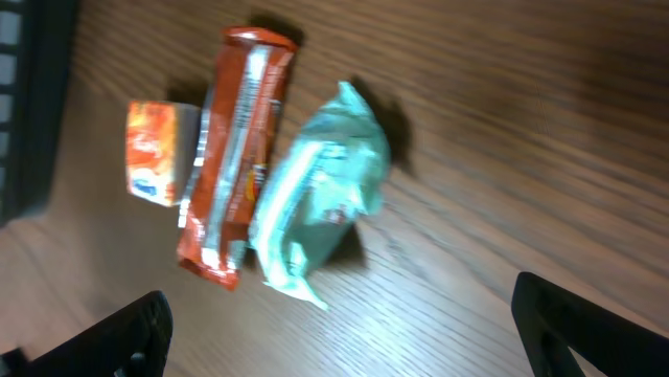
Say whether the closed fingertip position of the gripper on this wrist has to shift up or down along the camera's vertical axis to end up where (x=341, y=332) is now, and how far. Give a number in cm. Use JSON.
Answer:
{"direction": "down", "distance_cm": 5.7}

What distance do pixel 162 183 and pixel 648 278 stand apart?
0.897 feet

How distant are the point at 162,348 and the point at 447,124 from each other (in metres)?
0.15

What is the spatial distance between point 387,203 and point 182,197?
15.1 cm

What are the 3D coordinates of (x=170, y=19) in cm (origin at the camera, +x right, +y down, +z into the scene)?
(-12.8, -13.3, 26.7)

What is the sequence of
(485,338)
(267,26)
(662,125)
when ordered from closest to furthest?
(662,125), (485,338), (267,26)

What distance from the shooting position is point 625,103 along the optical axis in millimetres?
141

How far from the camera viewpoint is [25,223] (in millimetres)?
420

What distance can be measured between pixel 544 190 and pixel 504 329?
0.07 meters

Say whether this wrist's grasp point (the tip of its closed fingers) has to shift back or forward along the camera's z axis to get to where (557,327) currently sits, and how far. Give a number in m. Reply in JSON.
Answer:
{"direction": "back", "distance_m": 0.019}

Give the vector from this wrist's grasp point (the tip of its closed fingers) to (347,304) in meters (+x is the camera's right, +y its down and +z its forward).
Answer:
(0.010, 0.038, 0.116)

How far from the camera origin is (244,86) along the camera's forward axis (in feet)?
0.68

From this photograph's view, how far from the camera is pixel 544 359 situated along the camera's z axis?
0.269 feet

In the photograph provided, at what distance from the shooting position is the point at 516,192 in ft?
0.53

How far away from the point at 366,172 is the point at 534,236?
8.5cm

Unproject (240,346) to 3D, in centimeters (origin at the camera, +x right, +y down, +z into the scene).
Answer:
(-6.9, 12.1, 25.7)

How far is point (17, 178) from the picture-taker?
34.5 centimetres

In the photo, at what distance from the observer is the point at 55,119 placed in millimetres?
353

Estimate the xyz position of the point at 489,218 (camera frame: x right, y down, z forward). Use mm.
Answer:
(79, 16, 168)

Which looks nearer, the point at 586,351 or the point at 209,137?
the point at 586,351

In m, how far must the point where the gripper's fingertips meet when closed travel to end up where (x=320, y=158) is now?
0.09

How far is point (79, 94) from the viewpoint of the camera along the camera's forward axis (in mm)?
338

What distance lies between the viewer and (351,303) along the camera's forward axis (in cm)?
20.9

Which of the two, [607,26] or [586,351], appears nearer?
[586,351]

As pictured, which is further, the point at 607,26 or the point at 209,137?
the point at 209,137

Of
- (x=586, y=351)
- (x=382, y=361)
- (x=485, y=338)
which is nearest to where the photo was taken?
(x=586, y=351)

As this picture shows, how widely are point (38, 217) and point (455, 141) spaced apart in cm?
47.8
